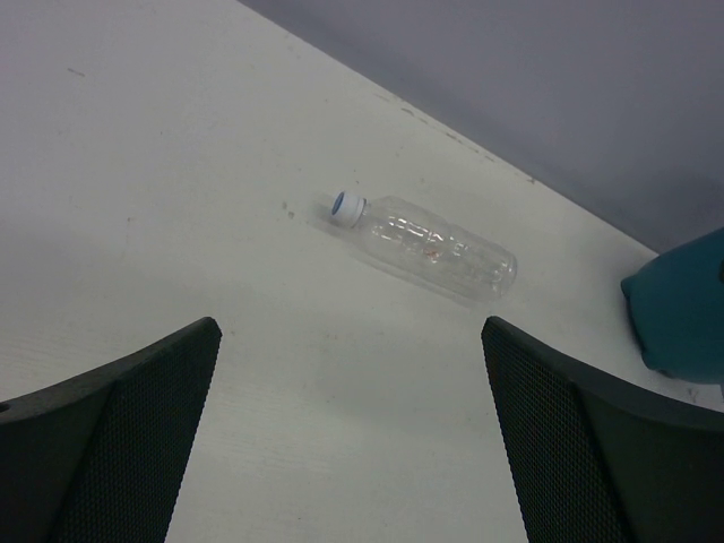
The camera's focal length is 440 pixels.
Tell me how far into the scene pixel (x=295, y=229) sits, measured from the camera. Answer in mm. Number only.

431

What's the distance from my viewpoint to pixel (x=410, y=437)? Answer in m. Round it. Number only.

0.41

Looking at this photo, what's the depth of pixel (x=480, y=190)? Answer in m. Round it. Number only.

0.60

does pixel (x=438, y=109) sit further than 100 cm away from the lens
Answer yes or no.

No.

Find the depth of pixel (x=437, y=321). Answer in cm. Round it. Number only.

48

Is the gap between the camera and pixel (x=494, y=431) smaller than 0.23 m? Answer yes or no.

No.

